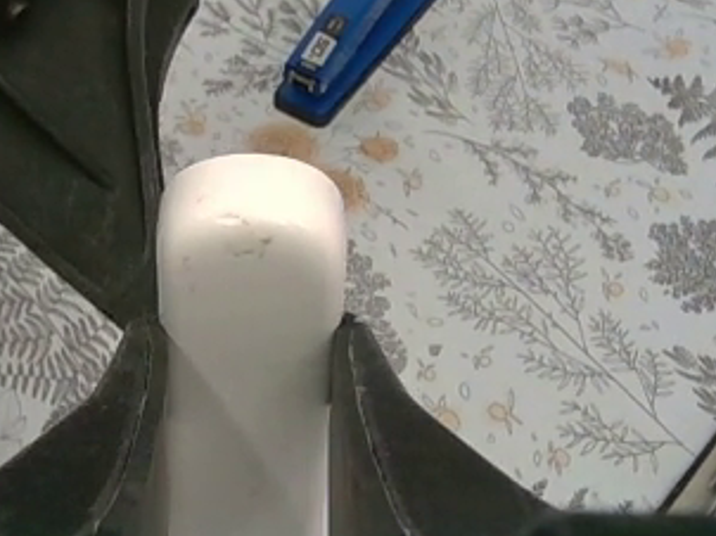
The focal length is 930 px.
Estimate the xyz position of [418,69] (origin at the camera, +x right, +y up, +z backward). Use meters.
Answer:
(0.035, 0.119, -0.560)

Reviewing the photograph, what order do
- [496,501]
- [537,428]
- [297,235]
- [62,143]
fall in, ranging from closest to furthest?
[496,501] → [297,235] → [62,143] → [537,428]

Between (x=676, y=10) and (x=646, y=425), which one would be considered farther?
(x=676, y=10)

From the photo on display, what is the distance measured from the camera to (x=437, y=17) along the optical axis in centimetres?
58.8

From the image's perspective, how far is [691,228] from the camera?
51.3 centimetres

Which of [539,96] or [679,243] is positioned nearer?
[679,243]

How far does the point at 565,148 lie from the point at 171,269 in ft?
1.430

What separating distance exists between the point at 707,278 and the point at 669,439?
0.097 meters

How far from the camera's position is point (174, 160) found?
50.7 cm

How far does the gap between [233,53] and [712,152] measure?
28.3cm

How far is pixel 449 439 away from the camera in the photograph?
9.5 centimetres

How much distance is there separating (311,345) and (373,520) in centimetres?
6.2

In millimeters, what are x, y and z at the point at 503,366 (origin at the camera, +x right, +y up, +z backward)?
(68, -46, -455)

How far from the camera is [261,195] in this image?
0.425 ft

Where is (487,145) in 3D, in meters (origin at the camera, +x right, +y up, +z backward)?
(0.072, 0.069, -0.533)

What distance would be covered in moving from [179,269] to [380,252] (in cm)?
35.8

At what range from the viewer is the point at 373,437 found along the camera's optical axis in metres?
0.097

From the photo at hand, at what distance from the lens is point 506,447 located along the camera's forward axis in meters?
0.433

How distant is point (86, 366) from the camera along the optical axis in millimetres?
433

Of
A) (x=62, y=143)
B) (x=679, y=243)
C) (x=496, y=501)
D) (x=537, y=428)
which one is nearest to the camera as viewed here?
(x=496, y=501)

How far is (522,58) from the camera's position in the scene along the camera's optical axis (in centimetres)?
57.5
